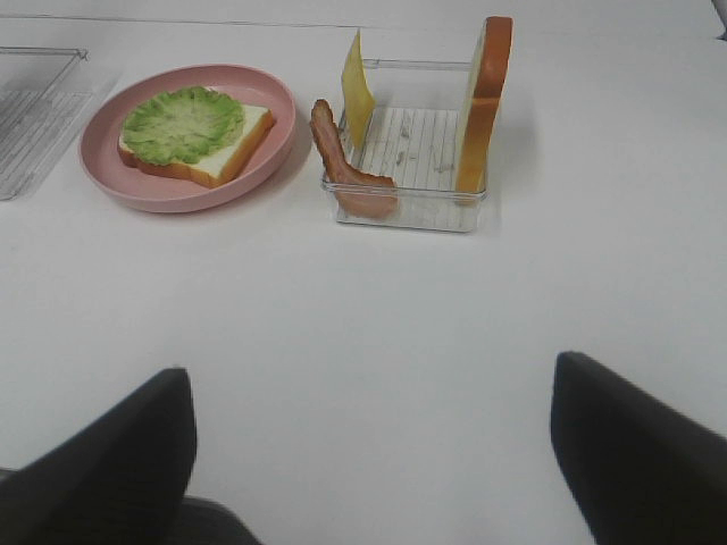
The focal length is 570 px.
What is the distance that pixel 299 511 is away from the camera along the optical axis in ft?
1.111

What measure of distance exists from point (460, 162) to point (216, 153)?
0.731 feet

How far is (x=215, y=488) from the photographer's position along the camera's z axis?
0.350m

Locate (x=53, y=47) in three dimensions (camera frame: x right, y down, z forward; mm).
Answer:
(-384, -253, 712)

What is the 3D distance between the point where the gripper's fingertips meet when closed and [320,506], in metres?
0.251

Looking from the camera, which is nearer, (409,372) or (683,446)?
(683,446)

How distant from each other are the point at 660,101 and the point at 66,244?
0.579m

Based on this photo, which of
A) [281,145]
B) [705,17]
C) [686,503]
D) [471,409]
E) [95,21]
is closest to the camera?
[686,503]

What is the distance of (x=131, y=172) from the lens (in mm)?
540

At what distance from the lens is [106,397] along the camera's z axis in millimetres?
394

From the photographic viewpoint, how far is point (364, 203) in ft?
1.529

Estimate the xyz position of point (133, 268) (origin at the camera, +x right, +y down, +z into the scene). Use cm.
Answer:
(-18.9, 1.4, 47.0)

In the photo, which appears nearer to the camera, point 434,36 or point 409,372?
point 409,372

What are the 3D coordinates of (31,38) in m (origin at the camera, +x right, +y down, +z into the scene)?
(-0.423, -0.271, 0.729)

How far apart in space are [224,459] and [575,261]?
0.297 meters

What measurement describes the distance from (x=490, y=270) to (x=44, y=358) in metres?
0.339

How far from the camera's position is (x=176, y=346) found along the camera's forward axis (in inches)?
16.45

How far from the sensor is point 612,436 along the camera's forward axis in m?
0.095

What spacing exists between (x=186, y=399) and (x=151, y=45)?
686 millimetres

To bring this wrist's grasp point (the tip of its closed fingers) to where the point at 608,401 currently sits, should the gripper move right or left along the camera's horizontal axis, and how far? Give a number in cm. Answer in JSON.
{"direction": "right", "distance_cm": 4.1}

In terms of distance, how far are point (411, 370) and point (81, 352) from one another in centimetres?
24.1

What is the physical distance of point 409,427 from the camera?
0.368 metres

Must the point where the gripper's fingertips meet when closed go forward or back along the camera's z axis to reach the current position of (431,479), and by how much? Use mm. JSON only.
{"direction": "forward", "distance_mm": 226}

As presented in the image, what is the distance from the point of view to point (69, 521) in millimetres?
72

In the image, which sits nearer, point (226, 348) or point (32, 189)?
point (226, 348)

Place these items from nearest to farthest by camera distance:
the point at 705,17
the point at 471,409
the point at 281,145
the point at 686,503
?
the point at 686,503
the point at 471,409
the point at 281,145
the point at 705,17

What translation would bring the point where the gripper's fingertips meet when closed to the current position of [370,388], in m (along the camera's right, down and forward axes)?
(0.005, 0.063, 0.267)
